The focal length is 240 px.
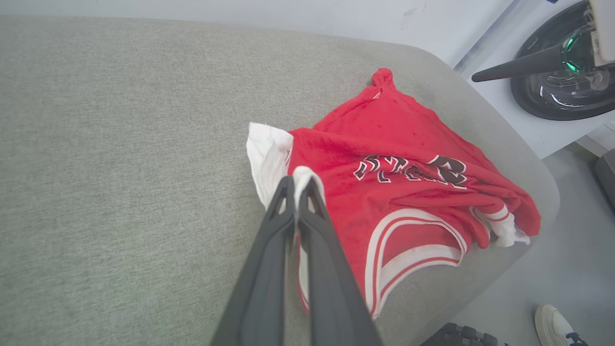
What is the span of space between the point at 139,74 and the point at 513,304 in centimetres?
109.6

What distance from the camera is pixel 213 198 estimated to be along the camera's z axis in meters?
0.205

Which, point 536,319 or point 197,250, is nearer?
point 197,250

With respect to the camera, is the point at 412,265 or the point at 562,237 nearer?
the point at 412,265

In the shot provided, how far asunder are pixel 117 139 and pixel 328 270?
0.765ft

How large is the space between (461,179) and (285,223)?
10.82 inches

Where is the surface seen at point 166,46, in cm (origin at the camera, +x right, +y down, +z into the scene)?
(-18.6, -15.3, 30.7)

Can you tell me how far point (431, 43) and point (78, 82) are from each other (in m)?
1.083

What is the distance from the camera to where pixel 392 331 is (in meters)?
0.213

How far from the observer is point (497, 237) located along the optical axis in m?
0.300

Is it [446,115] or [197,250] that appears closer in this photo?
[197,250]

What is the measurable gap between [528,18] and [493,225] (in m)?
1.058

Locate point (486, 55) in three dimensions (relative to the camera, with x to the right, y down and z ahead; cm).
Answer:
(80.1, -47.6, 103.5)

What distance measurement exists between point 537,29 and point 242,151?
1.224 m

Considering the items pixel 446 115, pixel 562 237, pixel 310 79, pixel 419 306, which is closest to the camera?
pixel 419 306

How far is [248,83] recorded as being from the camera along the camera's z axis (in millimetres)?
302

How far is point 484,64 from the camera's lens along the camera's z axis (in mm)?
1052

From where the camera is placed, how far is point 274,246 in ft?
0.222

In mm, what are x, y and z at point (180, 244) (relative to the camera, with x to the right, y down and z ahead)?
(-98, 64, 179)

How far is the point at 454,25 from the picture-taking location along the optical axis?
893 millimetres

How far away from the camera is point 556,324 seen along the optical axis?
666 millimetres

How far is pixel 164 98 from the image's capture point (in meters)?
0.249

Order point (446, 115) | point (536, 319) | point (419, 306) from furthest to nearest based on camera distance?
point (536, 319) > point (446, 115) > point (419, 306)
